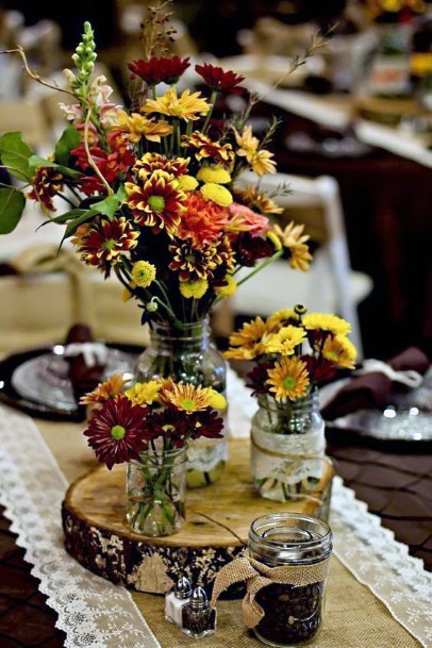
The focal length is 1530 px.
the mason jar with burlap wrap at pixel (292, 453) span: 0.14 meters.
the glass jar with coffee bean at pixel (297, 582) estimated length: 0.14 meters.
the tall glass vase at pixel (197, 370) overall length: 0.19 meters.
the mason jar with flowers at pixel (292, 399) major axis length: 0.23 meters.
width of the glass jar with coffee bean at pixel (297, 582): 0.08 meters.
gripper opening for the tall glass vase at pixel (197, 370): 0.10 meters.
